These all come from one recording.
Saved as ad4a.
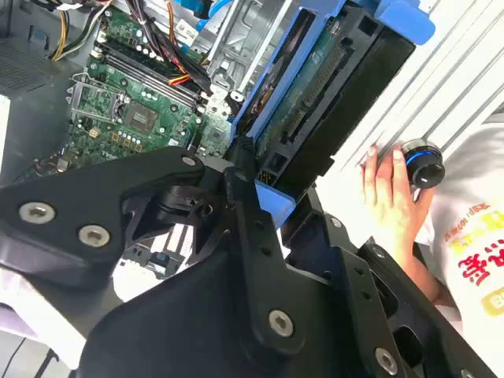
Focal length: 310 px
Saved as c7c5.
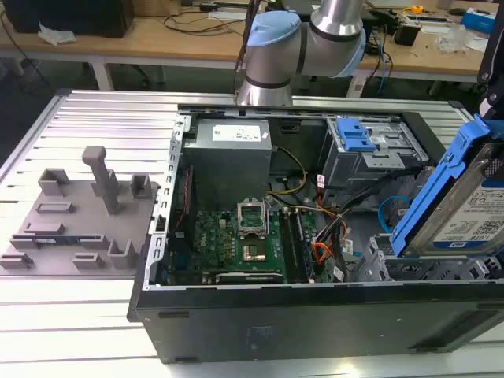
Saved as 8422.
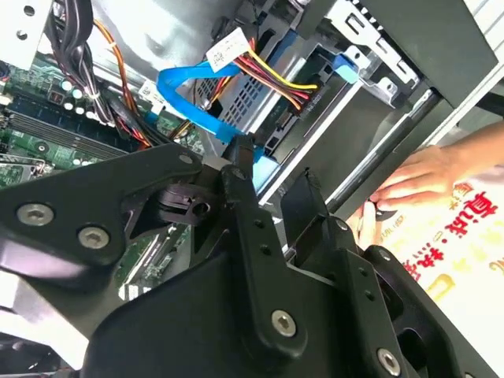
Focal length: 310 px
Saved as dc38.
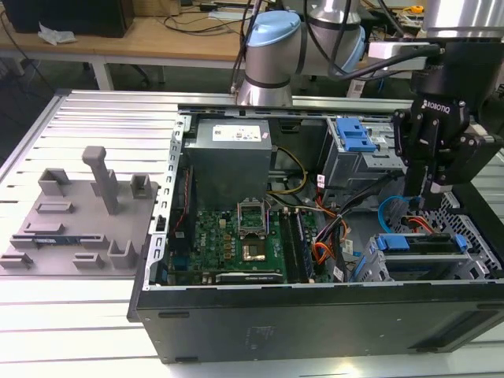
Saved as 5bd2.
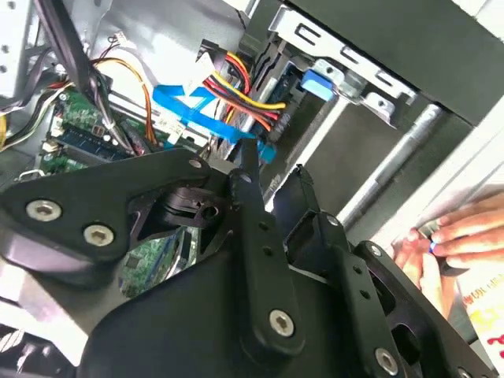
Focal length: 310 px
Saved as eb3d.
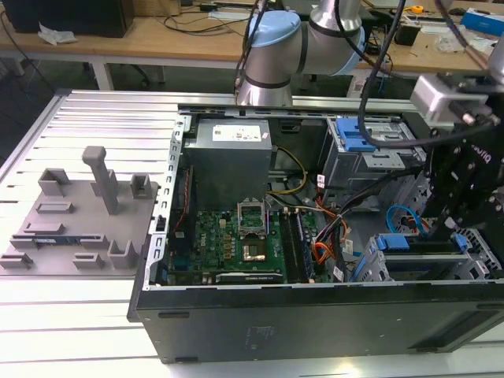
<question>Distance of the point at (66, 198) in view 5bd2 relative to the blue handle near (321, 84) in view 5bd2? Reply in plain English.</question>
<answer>About 13.2 centimetres apart.</answer>
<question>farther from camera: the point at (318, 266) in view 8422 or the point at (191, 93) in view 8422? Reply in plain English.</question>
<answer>The point at (191, 93) in view 8422, by depth.</answer>
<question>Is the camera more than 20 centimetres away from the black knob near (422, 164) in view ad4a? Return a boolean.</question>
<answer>True</answer>
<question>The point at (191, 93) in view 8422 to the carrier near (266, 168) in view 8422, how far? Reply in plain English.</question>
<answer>That's roughly 13.9 centimetres.</answer>
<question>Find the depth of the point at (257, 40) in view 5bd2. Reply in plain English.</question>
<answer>The point at (257, 40) in view 5bd2 sits about 14.1 centimetres away.</answer>
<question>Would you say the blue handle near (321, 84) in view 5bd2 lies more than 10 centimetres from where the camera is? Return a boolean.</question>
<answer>True</answer>
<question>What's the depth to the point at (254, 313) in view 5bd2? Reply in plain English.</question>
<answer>The camera is 6.2 centimetres from the point at (254, 313) in view 5bd2.</answer>
